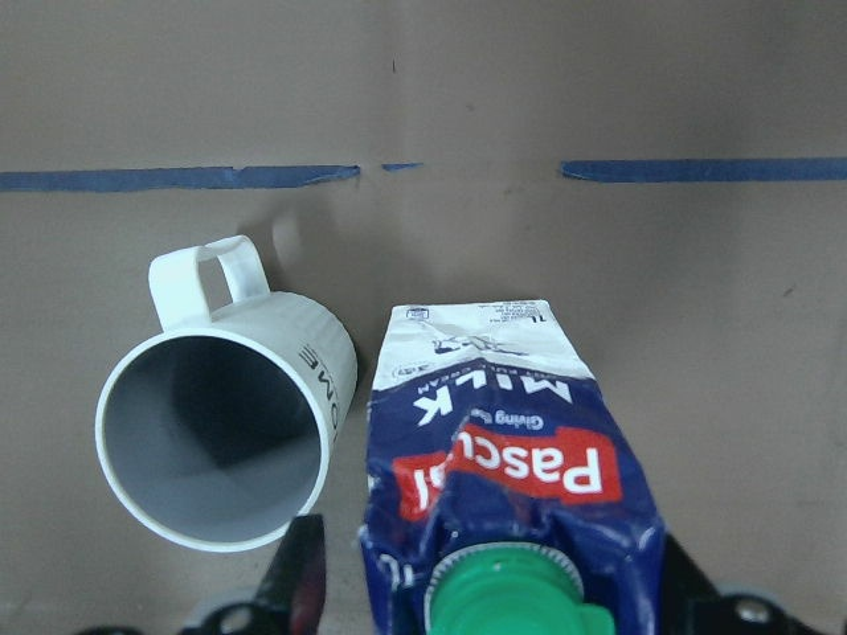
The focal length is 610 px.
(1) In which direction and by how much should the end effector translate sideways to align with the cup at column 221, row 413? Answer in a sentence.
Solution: I need to move sideways to line up with the cup at column 221, row 413, and the move is 11.2 cm left.
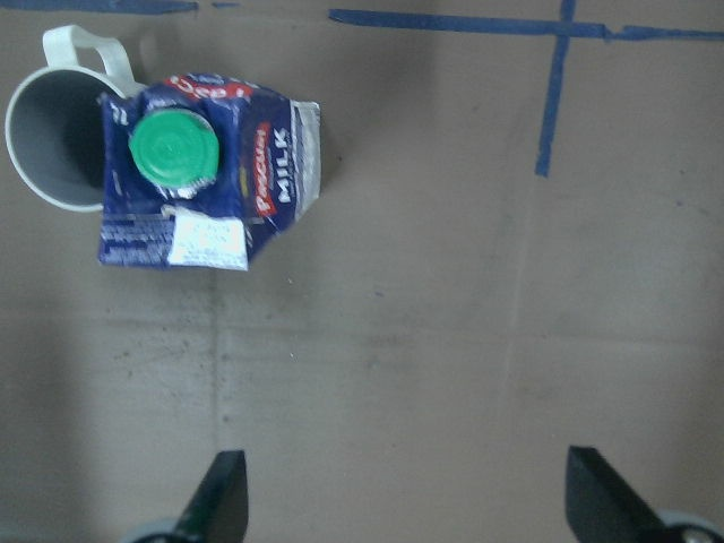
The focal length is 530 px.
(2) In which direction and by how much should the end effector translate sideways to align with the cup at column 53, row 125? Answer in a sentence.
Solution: I need to move sideways to line up with the cup at column 53, row 125, and the move is 21.4 cm left.
